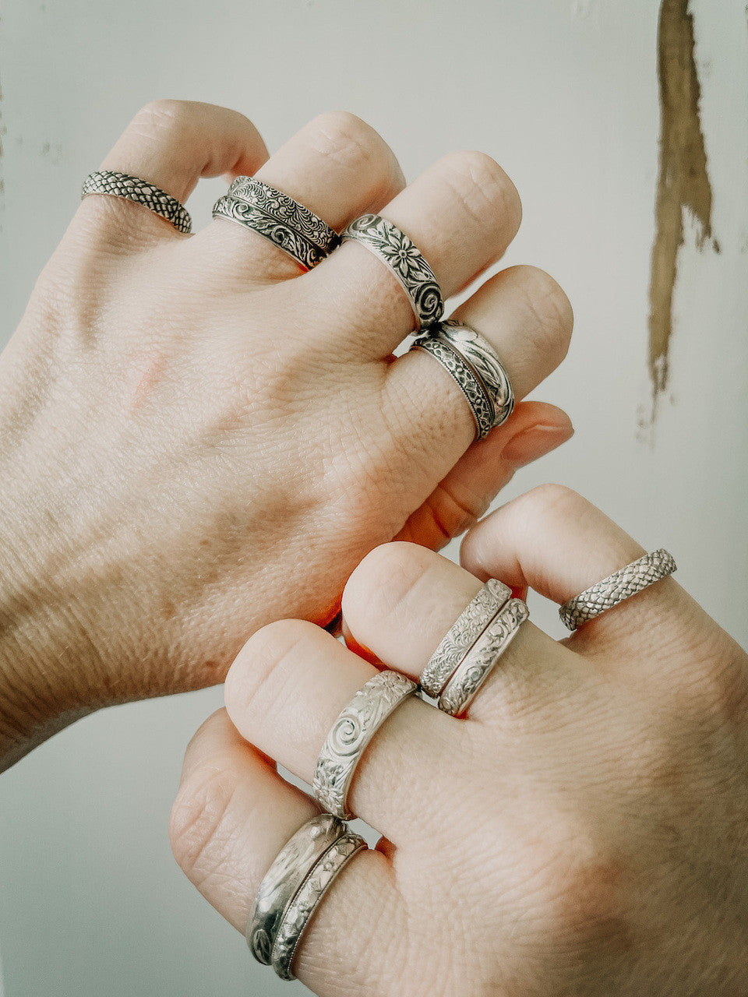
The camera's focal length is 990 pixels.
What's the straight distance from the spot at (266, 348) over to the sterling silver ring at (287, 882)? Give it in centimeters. 7
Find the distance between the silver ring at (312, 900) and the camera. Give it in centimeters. 12
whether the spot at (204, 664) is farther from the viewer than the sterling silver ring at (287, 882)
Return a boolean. true
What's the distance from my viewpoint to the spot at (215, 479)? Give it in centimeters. 15
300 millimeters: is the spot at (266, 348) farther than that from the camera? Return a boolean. false
